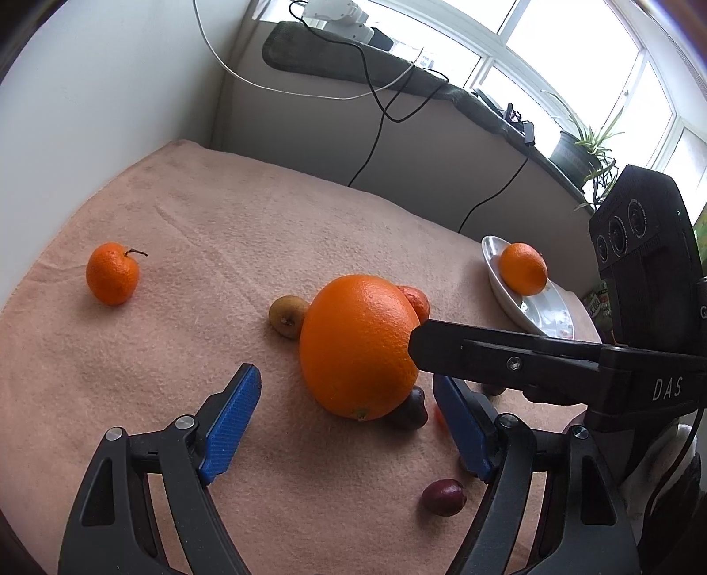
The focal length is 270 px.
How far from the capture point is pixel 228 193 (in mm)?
223

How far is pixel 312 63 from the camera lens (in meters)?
0.296

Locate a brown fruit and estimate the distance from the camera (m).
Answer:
[287,316], 0.151 m

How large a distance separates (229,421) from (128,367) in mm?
78

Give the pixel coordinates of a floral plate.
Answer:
[504, 291]

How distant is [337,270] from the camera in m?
0.214

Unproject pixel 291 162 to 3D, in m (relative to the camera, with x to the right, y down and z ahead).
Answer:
(-0.096, -0.224, 0.417)

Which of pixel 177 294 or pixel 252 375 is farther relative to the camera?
pixel 177 294

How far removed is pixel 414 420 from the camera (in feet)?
0.447

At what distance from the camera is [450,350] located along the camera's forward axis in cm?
8.5

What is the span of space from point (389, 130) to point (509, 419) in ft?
1.421

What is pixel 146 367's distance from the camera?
108mm

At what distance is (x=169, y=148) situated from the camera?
23.5 centimetres

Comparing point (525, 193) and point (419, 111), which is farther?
point (525, 193)

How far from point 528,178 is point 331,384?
1.836 ft

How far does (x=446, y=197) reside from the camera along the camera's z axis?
18.31 inches

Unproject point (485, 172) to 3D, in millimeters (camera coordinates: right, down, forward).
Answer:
(257, -228, 425)

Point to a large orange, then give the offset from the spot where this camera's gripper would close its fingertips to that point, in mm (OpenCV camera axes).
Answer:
[358,345], offset (4, -14, -20)

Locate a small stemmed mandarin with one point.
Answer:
(112, 273)

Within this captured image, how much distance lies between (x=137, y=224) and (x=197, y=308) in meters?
0.099

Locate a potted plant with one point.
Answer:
(579, 150)
